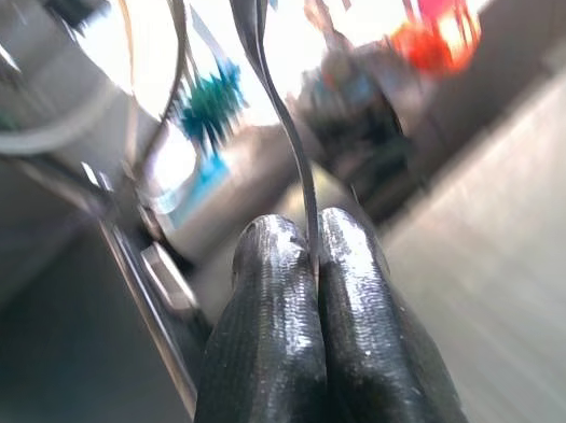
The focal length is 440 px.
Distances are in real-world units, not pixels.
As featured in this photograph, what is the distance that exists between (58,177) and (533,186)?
732 mm

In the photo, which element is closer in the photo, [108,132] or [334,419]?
[334,419]

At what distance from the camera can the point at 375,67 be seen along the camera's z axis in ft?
1.770

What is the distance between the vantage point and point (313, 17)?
1.893ft

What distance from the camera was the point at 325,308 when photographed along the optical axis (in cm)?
6.8

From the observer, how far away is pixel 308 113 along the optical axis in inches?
22.07

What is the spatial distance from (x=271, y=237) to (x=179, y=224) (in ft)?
1.567

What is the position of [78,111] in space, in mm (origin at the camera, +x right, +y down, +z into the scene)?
(-237, -116, 487)

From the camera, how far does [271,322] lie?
0.059 metres

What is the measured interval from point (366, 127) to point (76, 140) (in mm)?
355

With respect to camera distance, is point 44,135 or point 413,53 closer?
point 44,135

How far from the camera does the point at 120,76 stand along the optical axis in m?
0.489

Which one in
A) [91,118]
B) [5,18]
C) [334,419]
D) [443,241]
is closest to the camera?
[334,419]

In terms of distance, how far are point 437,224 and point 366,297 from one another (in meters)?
0.749

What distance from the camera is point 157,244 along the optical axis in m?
0.545

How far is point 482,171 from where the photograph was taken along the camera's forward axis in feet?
2.581

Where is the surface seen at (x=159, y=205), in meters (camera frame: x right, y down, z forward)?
(-0.170, -0.009, 0.580)

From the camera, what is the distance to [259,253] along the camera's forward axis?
74 mm

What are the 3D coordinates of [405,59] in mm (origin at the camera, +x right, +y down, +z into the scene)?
(157, -194, 548)

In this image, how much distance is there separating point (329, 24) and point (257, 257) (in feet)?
1.844

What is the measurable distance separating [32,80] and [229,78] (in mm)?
208

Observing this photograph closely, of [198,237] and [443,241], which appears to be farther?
[443,241]

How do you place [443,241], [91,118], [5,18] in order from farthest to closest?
1. [443,241]
2. [91,118]
3. [5,18]
